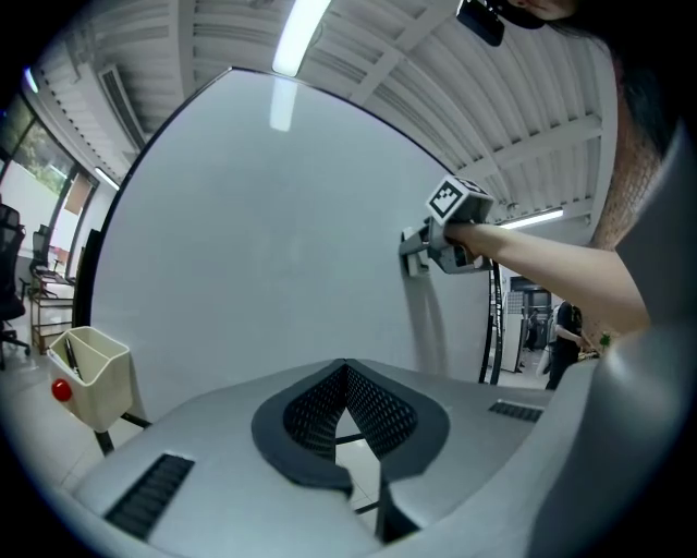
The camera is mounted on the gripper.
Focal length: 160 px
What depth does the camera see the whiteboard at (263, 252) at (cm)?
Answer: 23.6
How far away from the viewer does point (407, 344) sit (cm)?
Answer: 34.6
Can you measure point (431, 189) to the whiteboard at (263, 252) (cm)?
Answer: 53.3
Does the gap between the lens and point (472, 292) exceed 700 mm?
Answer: no
